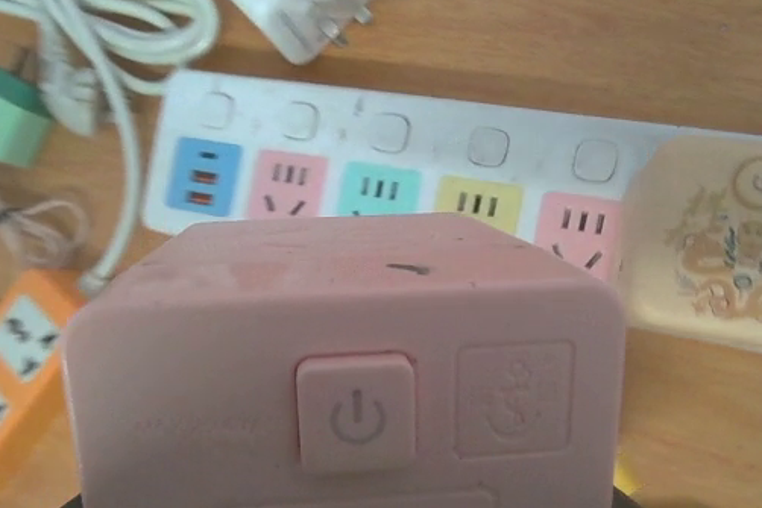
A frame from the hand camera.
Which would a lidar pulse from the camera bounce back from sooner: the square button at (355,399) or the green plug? The square button.
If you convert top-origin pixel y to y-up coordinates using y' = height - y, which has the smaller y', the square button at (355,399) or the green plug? The square button.
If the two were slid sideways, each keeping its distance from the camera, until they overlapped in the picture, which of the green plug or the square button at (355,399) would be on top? The square button.
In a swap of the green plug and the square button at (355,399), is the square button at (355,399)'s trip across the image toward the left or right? Left.
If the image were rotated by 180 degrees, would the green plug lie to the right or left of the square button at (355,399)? Right.
